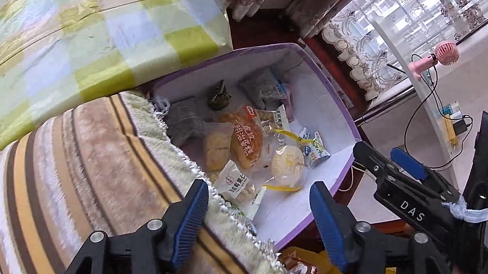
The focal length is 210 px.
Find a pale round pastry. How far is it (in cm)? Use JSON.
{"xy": [287, 161], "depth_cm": 34.8}
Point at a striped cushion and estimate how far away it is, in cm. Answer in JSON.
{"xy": [102, 166], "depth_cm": 9.7}
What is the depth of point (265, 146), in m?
0.347
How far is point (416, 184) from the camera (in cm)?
13.0
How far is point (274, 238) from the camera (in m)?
0.246
